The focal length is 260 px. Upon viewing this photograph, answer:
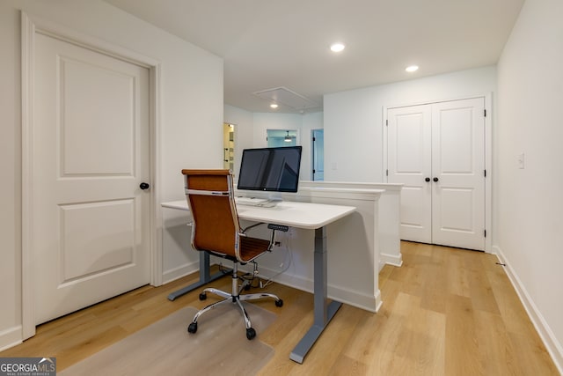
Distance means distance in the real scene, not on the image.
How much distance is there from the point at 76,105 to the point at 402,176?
3.81 m

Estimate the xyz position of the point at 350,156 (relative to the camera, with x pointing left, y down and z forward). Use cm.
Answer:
(-113, -52, 425)

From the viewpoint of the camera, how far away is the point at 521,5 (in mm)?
2033

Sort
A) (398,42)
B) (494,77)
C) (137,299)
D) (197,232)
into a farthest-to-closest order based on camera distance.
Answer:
(494,77)
(398,42)
(137,299)
(197,232)

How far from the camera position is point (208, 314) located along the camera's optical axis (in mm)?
1865

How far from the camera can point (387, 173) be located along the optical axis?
12.9ft

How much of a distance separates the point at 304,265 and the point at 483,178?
2.66 metres

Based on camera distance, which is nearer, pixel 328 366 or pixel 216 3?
pixel 328 366

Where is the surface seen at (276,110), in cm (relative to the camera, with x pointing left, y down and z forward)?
(10, -166, 554)

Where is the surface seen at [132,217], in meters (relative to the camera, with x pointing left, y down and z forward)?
(1.29, 0.26, 2.25)

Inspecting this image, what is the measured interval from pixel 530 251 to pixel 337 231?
139cm

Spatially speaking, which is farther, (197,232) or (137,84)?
(137,84)

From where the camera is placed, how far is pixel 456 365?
4.44ft

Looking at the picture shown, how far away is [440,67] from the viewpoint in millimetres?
3240

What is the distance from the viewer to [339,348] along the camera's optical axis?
1508 millimetres

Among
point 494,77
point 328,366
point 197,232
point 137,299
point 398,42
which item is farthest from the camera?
point 494,77

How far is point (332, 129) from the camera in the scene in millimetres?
4414

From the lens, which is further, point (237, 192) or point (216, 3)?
point (237, 192)

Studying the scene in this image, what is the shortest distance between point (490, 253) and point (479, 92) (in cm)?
201

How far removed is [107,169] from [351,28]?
2.43 m

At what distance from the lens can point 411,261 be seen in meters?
2.93

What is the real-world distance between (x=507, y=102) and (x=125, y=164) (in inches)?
145

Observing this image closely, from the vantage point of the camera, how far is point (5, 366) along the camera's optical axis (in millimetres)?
1394
